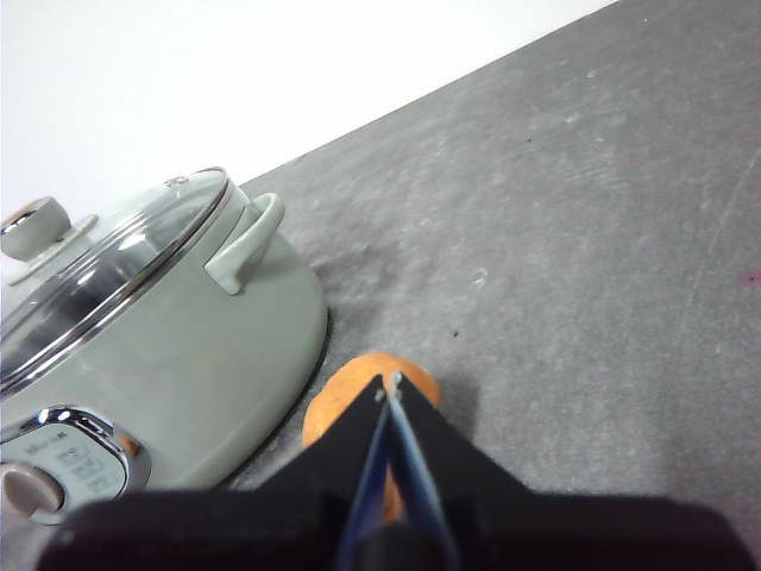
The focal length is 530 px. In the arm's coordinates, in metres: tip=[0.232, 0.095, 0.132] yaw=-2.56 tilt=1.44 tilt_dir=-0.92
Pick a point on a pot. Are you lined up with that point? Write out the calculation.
Pot: at (178, 358)
Going straight down, the gripper lands: below the image
Error right in the image ~ -0.146 m
Error up in the image ~ 0.133 m
Image right, in the arm's axes = (cos(yaw), sin(yaw)) = (cos(-2.56), sin(-2.56)) = (-0.836, -0.549)
Image up, in the arm's axes = (-sin(yaw), cos(yaw)) = (0.549, -0.836)
Move = error right * image right + error up * image up = -0.146 * (-0.836, -0.549) + 0.133 * (0.549, -0.836) = (0.195, -0.031) m
New position = tip + move = (0.232, 0.095) + (0.195, -0.031) = (0.427, 0.064) m
Length of the move = sqrt(0.195**2 + (-0.031)**2) = 0.197 m
Lined up (within 0.02 m)? 0.197 >= 0.02, so no
